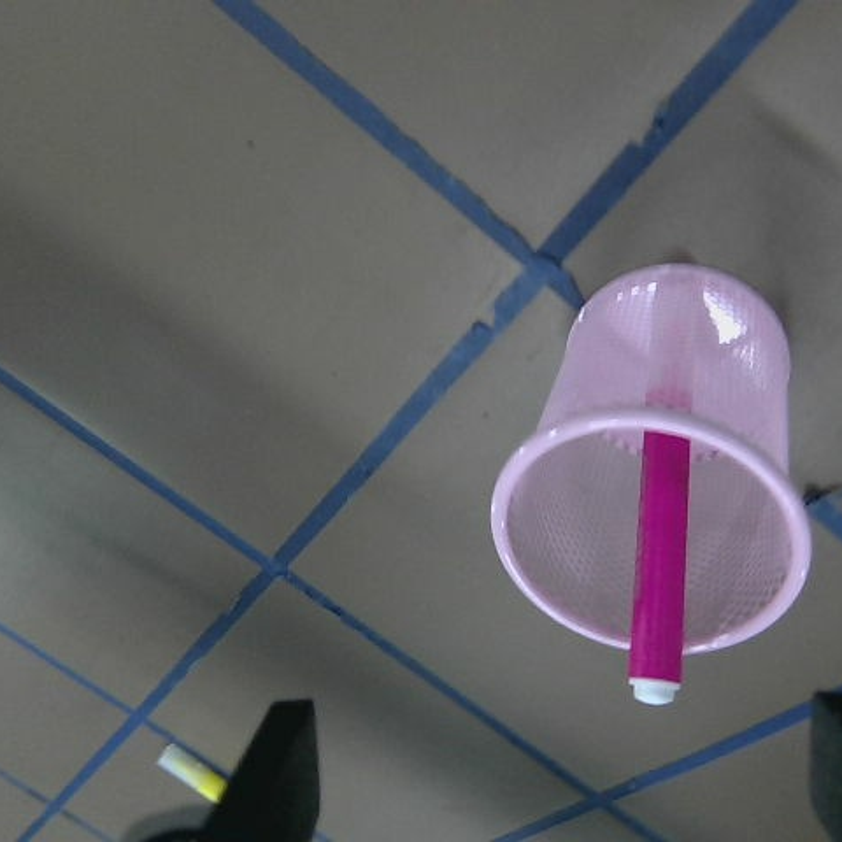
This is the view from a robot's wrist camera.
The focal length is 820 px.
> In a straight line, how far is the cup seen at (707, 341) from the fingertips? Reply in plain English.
Roughly 129 mm.
